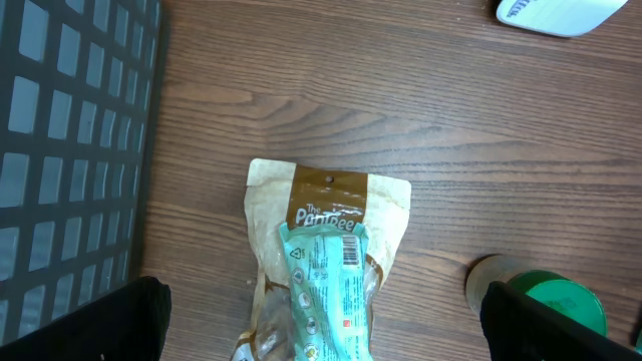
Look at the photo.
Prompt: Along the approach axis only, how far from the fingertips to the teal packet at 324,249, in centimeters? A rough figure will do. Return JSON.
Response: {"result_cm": 14}

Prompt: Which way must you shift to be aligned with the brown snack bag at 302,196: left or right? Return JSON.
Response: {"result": "left"}

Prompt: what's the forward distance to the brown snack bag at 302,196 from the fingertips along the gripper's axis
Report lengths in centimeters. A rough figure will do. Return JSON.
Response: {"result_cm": 19}

